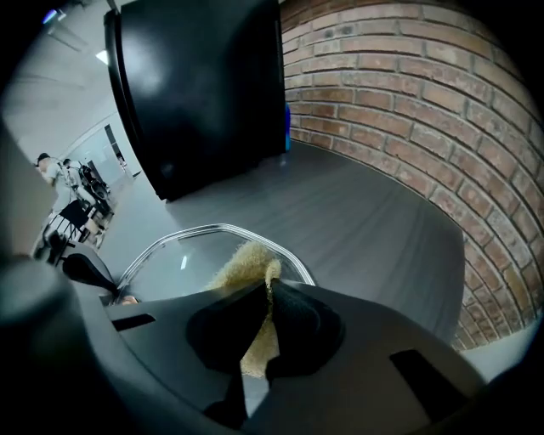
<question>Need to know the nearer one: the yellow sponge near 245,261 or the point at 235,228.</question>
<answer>Of the yellow sponge near 245,261 and the point at 235,228, the lower depth value goes to the yellow sponge near 245,261.</answer>
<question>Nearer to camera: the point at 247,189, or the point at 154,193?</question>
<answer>For the point at 247,189 versus the point at 154,193, closer to the camera is the point at 247,189.</answer>
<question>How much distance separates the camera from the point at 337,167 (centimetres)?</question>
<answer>Measured from the camera, the point at 337,167 is 34 centimetres away.</answer>
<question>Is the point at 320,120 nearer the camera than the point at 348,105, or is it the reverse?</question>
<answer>In the depth comparison of the point at 320,120 and the point at 348,105, the closer one is the point at 348,105.</answer>
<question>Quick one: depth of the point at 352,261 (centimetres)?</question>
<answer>The point at 352,261 lies at roughly 15 centimetres from the camera.</answer>
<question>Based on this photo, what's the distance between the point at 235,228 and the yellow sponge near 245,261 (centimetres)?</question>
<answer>The actual distance between the point at 235,228 and the yellow sponge near 245,261 is close to 9 centimetres.</answer>
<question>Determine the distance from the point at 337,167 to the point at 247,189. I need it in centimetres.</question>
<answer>The estimated distance from the point at 247,189 to the point at 337,167 is 27 centimetres.</answer>
